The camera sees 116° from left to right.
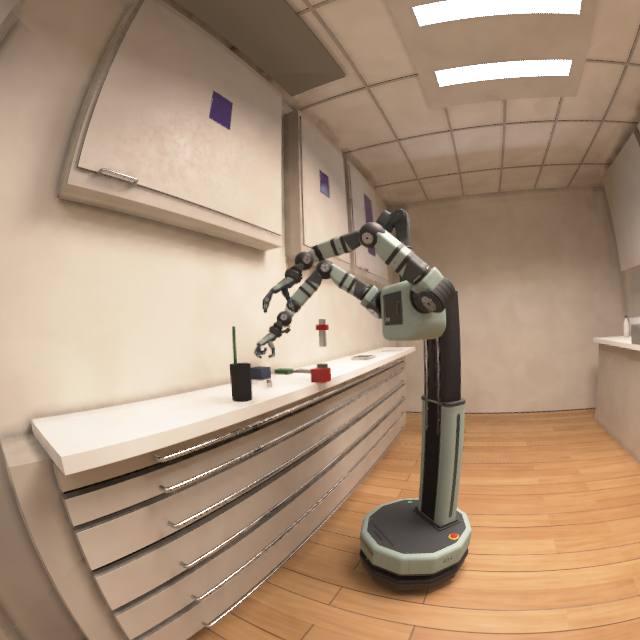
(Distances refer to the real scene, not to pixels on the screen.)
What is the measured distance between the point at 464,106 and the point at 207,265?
2244 millimetres

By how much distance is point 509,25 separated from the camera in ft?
3.24

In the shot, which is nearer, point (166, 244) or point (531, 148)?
point (166, 244)

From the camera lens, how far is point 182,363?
1.20 metres

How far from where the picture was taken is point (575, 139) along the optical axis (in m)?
1.95

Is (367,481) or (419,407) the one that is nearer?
(367,481)

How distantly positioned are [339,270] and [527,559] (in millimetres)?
1709

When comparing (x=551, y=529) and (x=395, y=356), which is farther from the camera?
(x=395, y=356)

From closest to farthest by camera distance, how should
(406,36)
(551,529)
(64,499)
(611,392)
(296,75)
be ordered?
(64,499) → (551,529) → (406,36) → (296,75) → (611,392)

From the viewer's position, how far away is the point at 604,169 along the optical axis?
2295 mm

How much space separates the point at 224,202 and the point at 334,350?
150.0 cm

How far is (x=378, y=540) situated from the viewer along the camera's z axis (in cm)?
110.6

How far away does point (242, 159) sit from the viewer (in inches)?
53.78

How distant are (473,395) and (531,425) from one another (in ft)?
3.06

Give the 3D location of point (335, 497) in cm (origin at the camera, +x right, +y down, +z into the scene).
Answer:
(9.5, 109.0, 172.4)

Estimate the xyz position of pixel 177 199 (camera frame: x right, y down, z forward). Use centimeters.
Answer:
(-54.1, -45.7, 105.2)

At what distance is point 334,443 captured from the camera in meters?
1.74

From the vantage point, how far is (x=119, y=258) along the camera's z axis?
954 millimetres

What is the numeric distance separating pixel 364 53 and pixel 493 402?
389.4 cm

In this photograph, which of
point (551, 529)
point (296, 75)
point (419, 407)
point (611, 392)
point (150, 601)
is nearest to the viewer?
point (150, 601)

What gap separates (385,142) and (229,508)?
2949 millimetres

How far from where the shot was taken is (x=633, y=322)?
2074 millimetres

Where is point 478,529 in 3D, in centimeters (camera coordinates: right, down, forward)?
(88.7, 117.2, 133.4)
